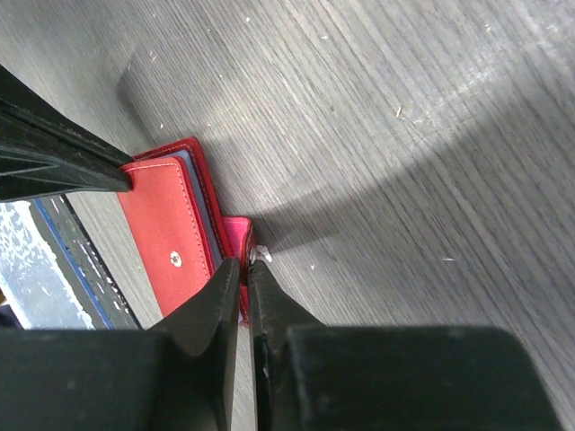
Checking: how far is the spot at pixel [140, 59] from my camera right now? 18.3 cm.
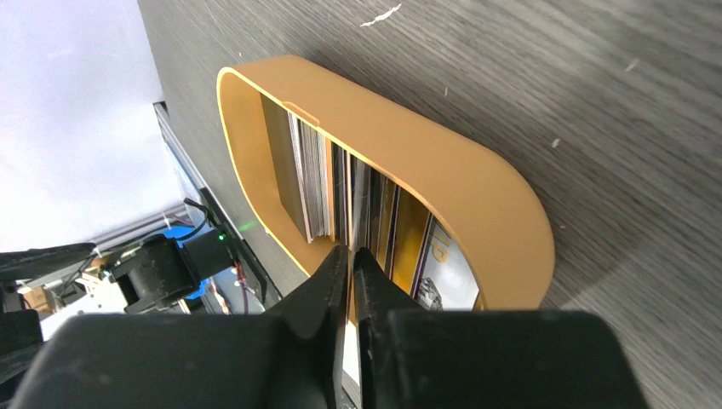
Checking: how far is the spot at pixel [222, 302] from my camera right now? 94.4 cm.
